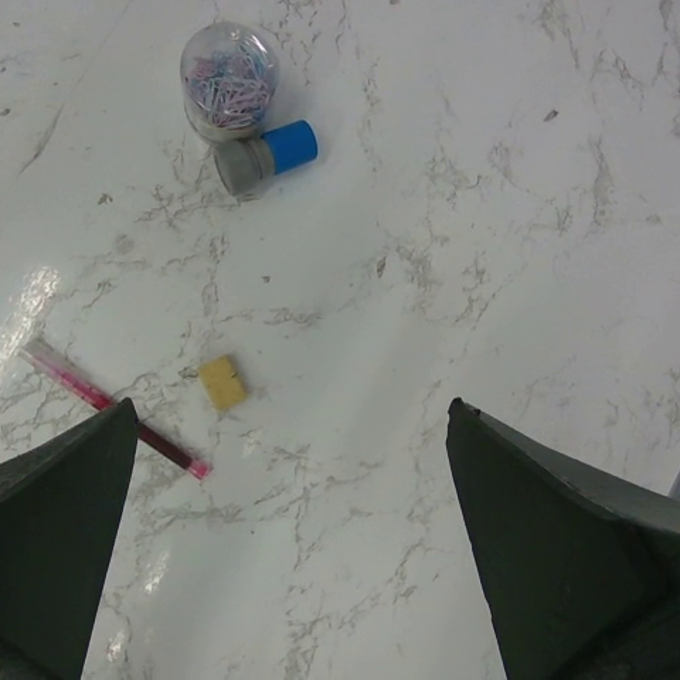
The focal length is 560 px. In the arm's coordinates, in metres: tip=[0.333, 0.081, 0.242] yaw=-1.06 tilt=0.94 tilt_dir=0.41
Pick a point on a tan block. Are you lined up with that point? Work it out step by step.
Tan block: pixel (218, 374)
Where the gripper would land, going straight down: (246, 393)
Error right in the picture ≈ -0.018 m
Error up in the picture ≈ 0.012 m
Picture right, in the arm's axes = (cos(yaw), sin(yaw)) = (cos(-1.06), sin(-1.06)) = (0.489, -0.872)
Picture up, in the arm's axes = (-sin(yaw), cos(yaw)) = (0.872, 0.489)
Move = error right × picture right + error up × picture up = -0.018 × (0.489, -0.872) + 0.012 × (0.872, 0.489) = (0.002, 0.022) m
Target = tip + move = (0.333, 0.081) + (0.002, 0.022) = (0.335, 0.103) m
Distance to move = √(0.002² + 0.022²) = 0.022 m
Lined up (within 0.02 m)? 0.022 ≥ 0.02, so no
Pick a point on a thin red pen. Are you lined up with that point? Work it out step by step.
Thin red pen: pixel (36, 353)
Where the gripper would land, going straight down: (246, 393)
Error right in the picture ≈ -0.135 m
Error up in the picture ≈ 0.027 m
Picture right, in the arm's axes = (cos(yaw), sin(yaw)) = (cos(-1.06), sin(-1.06)) = (0.489, -0.872)
Picture up, in the arm's axes = (-sin(yaw), cos(yaw)) = (0.872, 0.489)
Move = error right × picture right + error up × picture up = -0.135 × (0.489, -0.872) + 0.027 × (0.872, 0.489) = (-0.042, 0.131) m
Target = tip + move = (0.333, 0.081) + (-0.042, 0.131) = (0.291, 0.212) m
Distance to move = √((-0.042)² + 0.131²) = 0.138 m
Lined up (within 0.02 m)? 0.138 ≥ 0.02, so no
